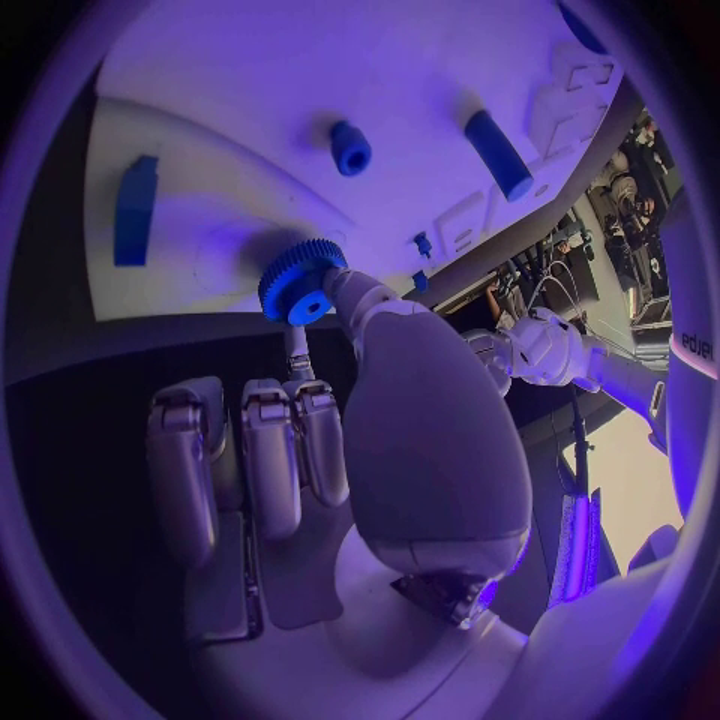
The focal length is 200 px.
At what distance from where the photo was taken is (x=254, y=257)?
117 mm

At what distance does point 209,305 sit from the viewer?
0.132 m

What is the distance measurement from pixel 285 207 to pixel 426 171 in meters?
0.088

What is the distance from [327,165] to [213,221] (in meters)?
0.060

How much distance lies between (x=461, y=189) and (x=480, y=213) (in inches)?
2.28

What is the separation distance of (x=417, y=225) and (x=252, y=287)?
5.91 inches

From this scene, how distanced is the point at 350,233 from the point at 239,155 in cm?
9.5

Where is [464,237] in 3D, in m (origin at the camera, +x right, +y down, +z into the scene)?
(0.136, -0.122, 0.213)

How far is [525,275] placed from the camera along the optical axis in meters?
0.596

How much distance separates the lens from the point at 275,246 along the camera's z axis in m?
0.118

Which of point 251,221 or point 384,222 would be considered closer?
point 251,221

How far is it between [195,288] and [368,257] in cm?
15.0

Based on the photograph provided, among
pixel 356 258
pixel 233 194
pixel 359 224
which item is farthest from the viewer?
pixel 356 258

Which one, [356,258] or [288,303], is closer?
[288,303]

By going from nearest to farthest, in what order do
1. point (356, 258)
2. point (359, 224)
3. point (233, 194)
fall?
point (233, 194) < point (359, 224) < point (356, 258)

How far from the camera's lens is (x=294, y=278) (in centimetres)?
11.1

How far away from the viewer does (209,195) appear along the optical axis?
0.065 metres

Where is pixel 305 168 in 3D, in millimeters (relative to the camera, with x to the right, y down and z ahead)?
(-20, -63, 68)

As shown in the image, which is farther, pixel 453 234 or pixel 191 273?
pixel 453 234

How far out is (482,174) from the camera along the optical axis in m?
0.122

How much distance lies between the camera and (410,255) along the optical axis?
222 mm

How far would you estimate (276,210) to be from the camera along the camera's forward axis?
94 mm

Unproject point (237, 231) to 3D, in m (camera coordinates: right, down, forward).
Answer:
(-0.065, -0.057, 0.092)
